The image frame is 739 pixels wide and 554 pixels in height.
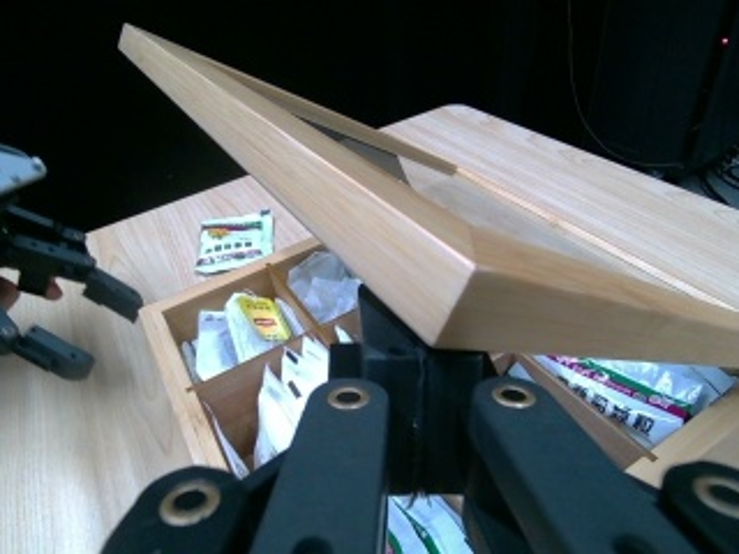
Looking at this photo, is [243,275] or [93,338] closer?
[243,275]

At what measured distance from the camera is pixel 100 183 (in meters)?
0.85

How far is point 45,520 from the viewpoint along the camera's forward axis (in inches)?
10.63

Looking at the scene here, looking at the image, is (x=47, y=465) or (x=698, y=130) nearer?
(x=47, y=465)

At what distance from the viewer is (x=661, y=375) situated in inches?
8.38

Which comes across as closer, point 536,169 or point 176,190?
point 536,169

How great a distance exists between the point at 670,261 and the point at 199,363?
1.131 ft

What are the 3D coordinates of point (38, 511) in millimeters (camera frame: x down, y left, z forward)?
(132, 186, 275)

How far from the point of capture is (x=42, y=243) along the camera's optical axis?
318mm

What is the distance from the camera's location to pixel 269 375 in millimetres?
242

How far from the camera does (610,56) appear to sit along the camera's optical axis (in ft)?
4.97

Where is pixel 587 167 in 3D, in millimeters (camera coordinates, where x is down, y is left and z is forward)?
(-110, -218, 506)

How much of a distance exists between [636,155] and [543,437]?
5.908 ft

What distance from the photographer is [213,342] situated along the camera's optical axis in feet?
0.92

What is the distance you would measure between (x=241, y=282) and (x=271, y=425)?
105 millimetres

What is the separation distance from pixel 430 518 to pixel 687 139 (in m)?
1.70

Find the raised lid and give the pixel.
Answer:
(423, 220)

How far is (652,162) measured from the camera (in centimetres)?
158.7
